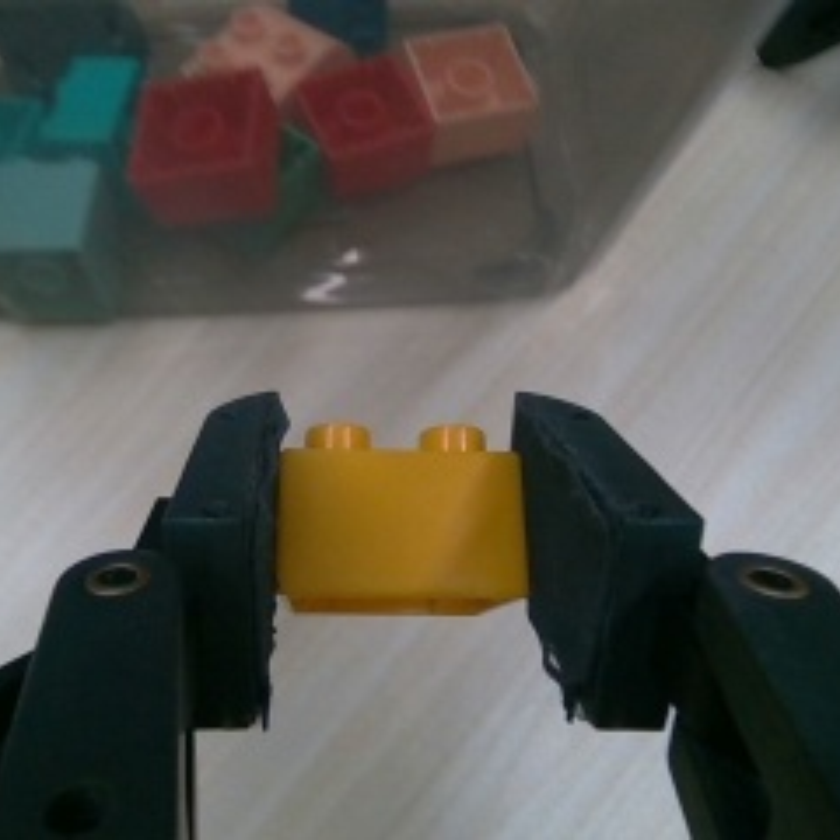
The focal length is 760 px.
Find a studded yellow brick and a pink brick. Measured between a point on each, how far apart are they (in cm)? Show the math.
Studded yellow brick: pixel (397, 516), depth ~ 9.1 cm
Pink brick: pixel (474, 78), depth ~ 13.4 cm
Gap in the image plane ~ 7.4 cm
Depth gap = 13.4 - 9.1 = 4.3 cm
Total distance = sqrt(gap in the image plane**2 + depth gap**2) = sqrt(7.4**2 + 4.3**2) = 8.6 cm
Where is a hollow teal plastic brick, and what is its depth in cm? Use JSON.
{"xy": [40, 225], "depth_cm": 17.3}
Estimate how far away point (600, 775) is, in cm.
17.1
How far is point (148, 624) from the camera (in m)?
0.064
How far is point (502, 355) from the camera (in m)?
0.213
